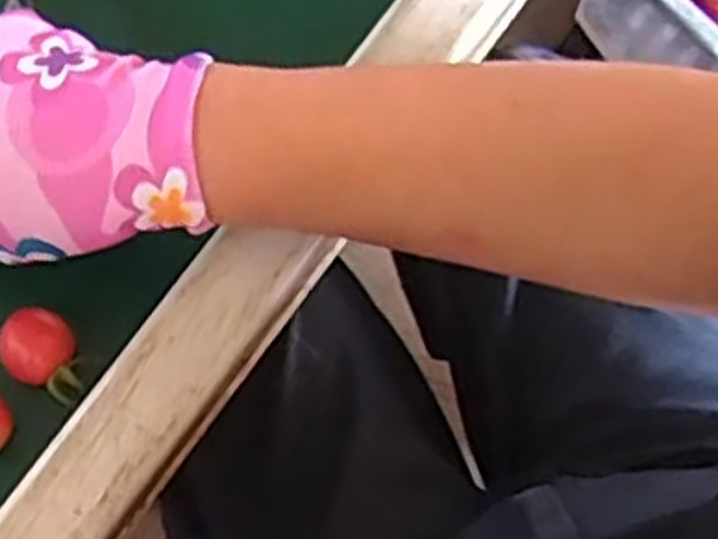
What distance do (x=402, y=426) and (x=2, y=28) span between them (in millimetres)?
328

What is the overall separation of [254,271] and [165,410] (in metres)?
0.059

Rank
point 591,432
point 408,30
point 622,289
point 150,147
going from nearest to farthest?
point 150,147 < point 622,289 < point 408,30 < point 591,432

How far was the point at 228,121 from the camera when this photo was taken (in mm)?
332

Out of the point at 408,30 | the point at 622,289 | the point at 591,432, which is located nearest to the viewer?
the point at 622,289

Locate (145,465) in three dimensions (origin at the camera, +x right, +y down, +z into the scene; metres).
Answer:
(-0.073, 0.067, 0.353)

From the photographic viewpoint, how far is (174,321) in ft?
1.209

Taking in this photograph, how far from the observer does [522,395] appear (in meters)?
0.585

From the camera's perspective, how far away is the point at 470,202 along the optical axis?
1.160 feet

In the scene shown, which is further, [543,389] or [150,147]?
[543,389]

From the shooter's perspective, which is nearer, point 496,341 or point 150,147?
point 150,147

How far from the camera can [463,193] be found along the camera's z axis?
0.352 metres

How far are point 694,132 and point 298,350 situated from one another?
0.918 feet

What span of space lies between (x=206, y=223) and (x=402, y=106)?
0.073 metres

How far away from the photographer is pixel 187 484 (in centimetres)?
59.5

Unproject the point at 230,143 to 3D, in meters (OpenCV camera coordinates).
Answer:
(-0.041, -0.040, 0.334)

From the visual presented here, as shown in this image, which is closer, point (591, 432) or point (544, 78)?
point (544, 78)

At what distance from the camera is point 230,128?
1.091ft

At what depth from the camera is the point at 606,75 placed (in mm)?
366

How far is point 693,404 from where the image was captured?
56.8cm

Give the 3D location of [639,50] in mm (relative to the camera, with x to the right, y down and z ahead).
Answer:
(225, -179, 936)

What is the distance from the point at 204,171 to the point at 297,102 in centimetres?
3.6

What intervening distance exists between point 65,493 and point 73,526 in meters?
0.012
